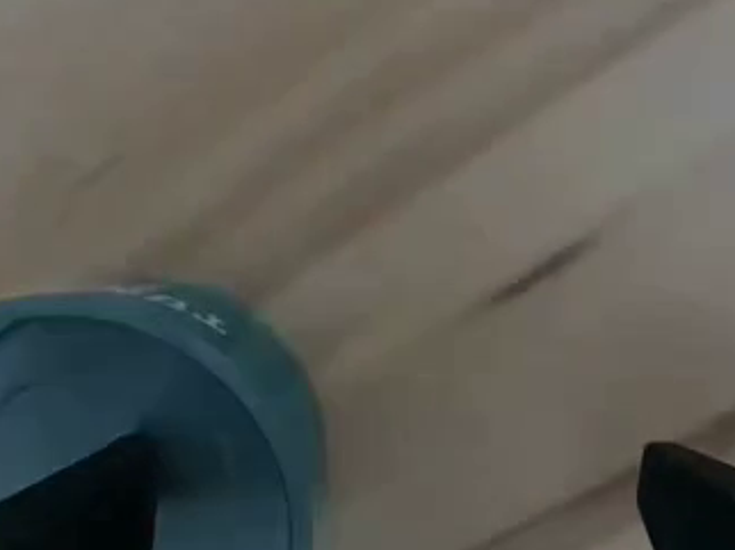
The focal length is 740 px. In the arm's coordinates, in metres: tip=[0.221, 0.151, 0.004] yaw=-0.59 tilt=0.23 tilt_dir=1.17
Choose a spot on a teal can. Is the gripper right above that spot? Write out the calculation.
Teal can: pixel (213, 519)
Where the gripper would land: (414, 454)
Error right in the picture ≈ -0.031 m
Error up in the picture ≈ -0.006 m
Picture right, in the arm's axes = (cos(yaw), sin(yaw)) = (cos(-0.59), sin(-0.59)) = (0.831, -0.556)
Picture up, in the arm's axes = (-sin(yaw), cos(yaw)) = (0.556, 0.831)
Move = error right * picture right + error up * picture up = -0.031 * (0.831, -0.556) + (-0.006) * (0.556, 0.831) = (-0.029, 0.012) m
Target = tip + move = (0.221, 0.151) + (-0.029, 0.012) = (0.192, 0.163) m
Distance to move = sqrt((-0.029)^2 + 0.012^2) = 0.031 m
Lined up (within 0.02 m)? 0.031 >= 0.02, so no
